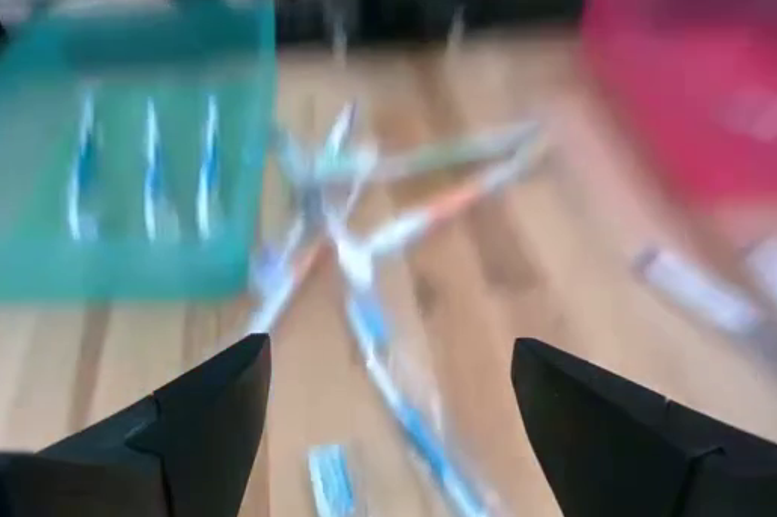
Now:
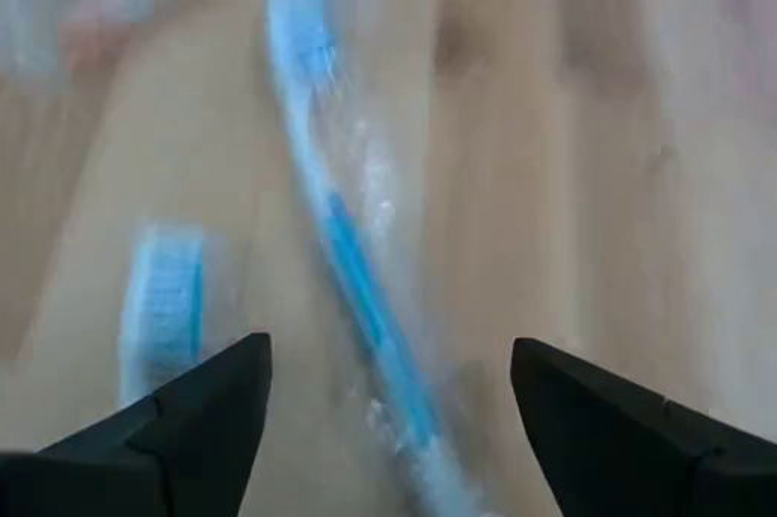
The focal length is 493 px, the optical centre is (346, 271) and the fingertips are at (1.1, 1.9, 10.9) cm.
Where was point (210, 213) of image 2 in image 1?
[335, 428]
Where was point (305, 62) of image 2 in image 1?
[367, 328]
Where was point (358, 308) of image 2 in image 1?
[428, 451]
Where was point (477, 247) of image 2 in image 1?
[476, 399]
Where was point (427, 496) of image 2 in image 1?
out of view
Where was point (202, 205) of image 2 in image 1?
[333, 424]
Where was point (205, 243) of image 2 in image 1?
[340, 445]
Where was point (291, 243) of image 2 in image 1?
[381, 429]
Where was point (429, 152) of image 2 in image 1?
[435, 356]
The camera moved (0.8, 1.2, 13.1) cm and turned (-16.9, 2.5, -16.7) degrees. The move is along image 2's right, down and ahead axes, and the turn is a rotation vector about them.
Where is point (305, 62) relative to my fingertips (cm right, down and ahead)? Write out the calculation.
In image 1: (367, 328)
Lens distortion: small
With the camera's turn undone = (367, 328) rotated by (16.9, -2.5, 16.7) degrees = (350, 184)
Shift in y = 184 − 62 = 122 px
Pixels from centre = 184 − 271 = -87 px
Depth = (focal length × move down − pixels from centre × move ahead) ÷ shift = (493 × 1.2 − (-87) × 13.1) ÷ 122 = (591.6 − (-1139.7)) ÷ 122 = 1731.3 ÷ 122 = 14.2 cm
Right of the camera = (x − centre x) × depth ÷ focal length = (305 − 346) × 14.2 ÷ 493 = -1.2 cm
Down from the camera = (y − centre y) × depth ÷ focal length = (62 − 271) × 14.2 ÷ 493 = -6.0 cm
From the fingertips = (right, down, depth) − fingertips = (-1.2, -6.0, 14.2) − (1.1, 1.9, 10.9) = (-2.3, -7.9, 3.3) cm
Between the fingers? no
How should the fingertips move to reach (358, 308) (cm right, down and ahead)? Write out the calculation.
In image 1: (428, 451)
Lens distortion: small, but there's too little parallax to triangulate reliably
Estimated depth ≈ 12.0 cm
Right of the camera = (x − centre x) × depth ÷ focal length = (358 − 346) × 12.0 ÷ 493 = 0.3 cm
Down from the camera = (y − centre y) × depth ÷ focal length = (308 − 271) × 12.0 ÷ 493 = 0.9 cm
From the fingertips = (right, down, depth) − fingertips = (0.3, 0.9, 12.0) − (1.1, 1.9, 10.9) = (-0.8, -1.0, 1.1) cm
Between the fingers? maybe
